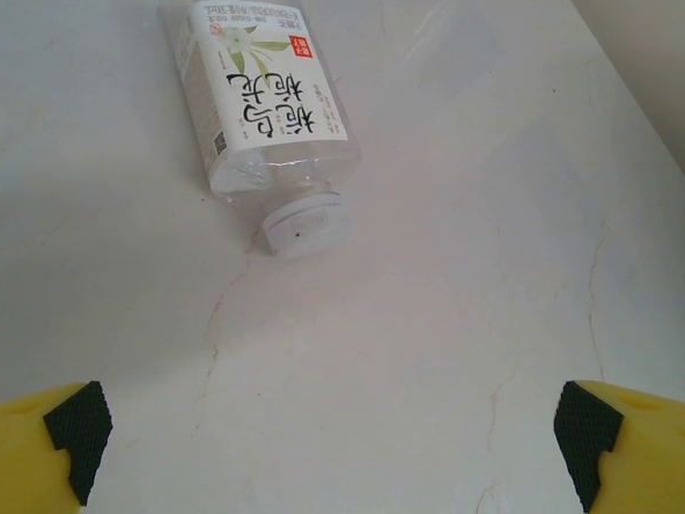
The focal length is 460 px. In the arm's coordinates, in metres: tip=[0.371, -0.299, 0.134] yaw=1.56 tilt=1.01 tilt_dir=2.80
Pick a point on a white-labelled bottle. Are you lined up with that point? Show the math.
White-labelled bottle: pixel (263, 97)
Going straight down, the gripper lands at: (199, 439)
Offset right in the picture ≈ -0.001 m
Offset up in the picture ≈ 0.139 m
Picture right, in the arm's axes = (cos(yaw), sin(yaw)) = (cos(1.56), sin(1.56)) = (0.011, 1.000)
Picture up, in the arm's axes = (-sin(yaw), cos(yaw)) = (-1.000, 0.011)
Move = offset right × picture right + offset up × picture up = -0.001 × (0.011, 1.000) + 0.139 × (-1.000, 0.011) = (-0.139, 0.001) m
Goal = tip + move = (0.371, -0.299) + (-0.139, 0.001) = (0.232, -0.298) m
Length of the move = √((-0.139)² + 0.001²) = 0.139 m
Lined up (within 0.02 m)? 0.139 ≥ 0.02, so no
